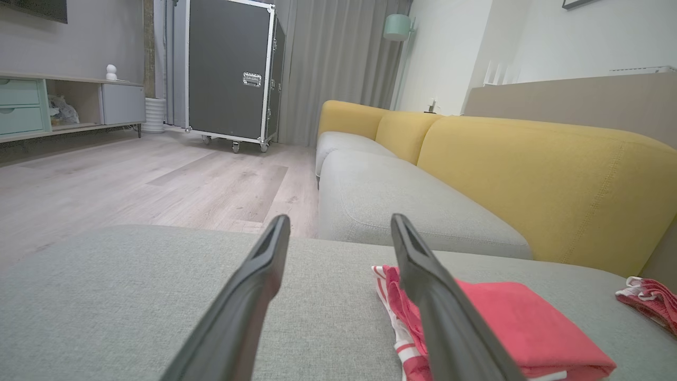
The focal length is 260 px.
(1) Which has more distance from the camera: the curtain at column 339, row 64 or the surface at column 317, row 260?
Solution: the curtain at column 339, row 64
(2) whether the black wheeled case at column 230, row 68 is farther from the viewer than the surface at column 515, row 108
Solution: yep
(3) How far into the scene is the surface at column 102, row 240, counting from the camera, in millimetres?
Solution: 343 mm
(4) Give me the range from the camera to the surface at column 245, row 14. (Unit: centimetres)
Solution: 211.5 cm
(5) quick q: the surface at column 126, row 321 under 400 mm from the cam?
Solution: yep
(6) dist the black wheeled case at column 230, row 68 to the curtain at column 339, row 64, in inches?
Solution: 62.5 in
